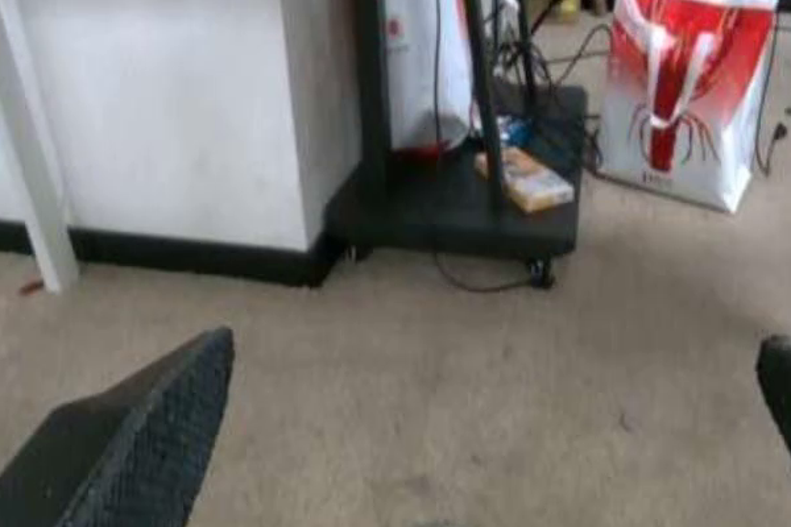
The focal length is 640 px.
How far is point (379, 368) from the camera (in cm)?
87.2
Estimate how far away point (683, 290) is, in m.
1.00
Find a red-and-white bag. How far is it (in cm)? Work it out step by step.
Pixel: (688, 63)
Endpoints: (608, 75), (759, 100)
Span in pixels = sqrt((759 - 608)^2 + (100 - 75)^2) = 153 px
True span ≈ 27.2 cm
Depth = focal length * true span / span in pixels = 640 * 27.2 / 153 = 113.8 cm
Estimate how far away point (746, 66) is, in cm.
109.6
